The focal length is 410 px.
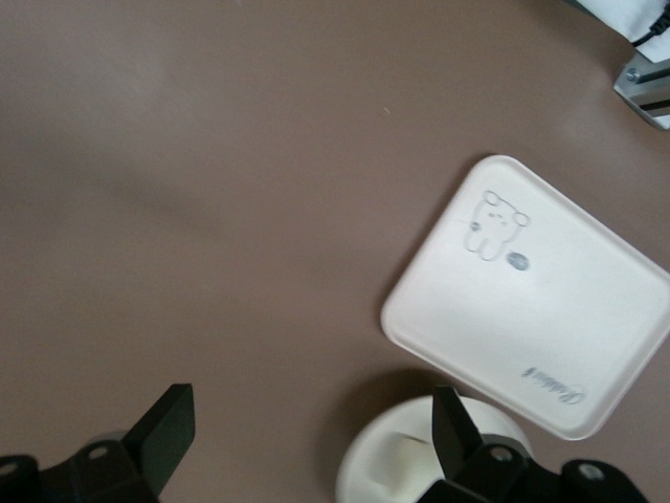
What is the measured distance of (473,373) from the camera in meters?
0.452

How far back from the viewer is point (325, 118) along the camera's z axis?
383mm

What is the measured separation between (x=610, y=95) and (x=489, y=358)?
0.307 metres

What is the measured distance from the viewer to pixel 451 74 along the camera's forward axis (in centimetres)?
39.3

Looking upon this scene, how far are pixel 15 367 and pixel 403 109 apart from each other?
44.4 centimetres

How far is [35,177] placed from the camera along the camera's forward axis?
0.354 metres

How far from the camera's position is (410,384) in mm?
445

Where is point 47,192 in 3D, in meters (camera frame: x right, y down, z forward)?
(-0.259, -0.057, 0.358)

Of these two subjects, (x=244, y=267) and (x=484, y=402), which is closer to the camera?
(x=244, y=267)

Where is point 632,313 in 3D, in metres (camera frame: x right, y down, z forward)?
(0.345, 0.068, 0.470)

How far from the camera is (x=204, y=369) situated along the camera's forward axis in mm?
408

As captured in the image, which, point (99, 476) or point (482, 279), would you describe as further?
point (482, 279)

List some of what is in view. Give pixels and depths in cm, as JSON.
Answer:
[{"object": "plate", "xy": [366, 472], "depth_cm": 44.7}, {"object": "tray", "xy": [534, 304], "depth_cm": 44.8}]

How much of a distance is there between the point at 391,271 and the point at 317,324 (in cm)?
9.3

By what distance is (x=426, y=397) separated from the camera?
0.447m

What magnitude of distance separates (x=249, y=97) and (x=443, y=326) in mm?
300

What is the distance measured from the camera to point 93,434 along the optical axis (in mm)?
402
